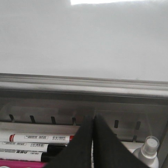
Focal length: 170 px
Q: What is the current distance between the fingertips and the white spray bottle at x=149, y=148? Answer in a sentence.
A: The Euclidean distance from the gripper fingertips to the white spray bottle at x=149, y=148 is 14.1 cm.
